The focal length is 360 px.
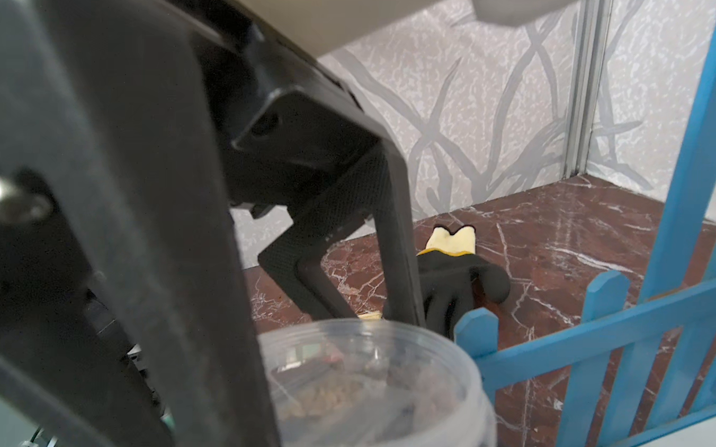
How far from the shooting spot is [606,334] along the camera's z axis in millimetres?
182

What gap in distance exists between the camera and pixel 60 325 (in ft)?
0.210

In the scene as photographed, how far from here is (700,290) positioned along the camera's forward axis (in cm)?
19.0

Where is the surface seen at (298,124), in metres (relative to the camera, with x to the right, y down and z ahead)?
(-0.015, -0.023, 0.092)

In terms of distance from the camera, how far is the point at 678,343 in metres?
0.221

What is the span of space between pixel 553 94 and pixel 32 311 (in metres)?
0.782

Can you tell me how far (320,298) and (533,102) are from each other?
680 millimetres

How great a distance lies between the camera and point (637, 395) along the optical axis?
22.8cm

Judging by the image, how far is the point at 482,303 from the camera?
42.0 cm

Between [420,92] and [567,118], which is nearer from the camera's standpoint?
[420,92]

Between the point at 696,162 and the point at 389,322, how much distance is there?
6.24 inches

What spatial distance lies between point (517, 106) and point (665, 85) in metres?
0.204

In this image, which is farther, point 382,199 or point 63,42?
point 382,199

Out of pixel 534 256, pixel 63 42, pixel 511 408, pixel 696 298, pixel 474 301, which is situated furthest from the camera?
pixel 534 256

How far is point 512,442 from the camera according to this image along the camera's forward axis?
0.902 ft

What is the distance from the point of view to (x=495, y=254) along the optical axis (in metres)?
0.505

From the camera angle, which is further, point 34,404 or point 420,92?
point 420,92

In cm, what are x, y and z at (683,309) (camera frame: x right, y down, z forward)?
(17.3, 4.4, 19.1)

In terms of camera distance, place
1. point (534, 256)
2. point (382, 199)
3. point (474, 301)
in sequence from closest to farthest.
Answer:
point (382, 199) → point (474, 301) → point (534, 256)

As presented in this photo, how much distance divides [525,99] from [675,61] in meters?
0.202

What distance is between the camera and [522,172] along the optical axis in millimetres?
727

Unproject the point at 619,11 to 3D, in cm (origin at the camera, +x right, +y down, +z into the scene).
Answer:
(41.3, -30.9, 60.0)

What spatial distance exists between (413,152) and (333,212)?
21.72 inches
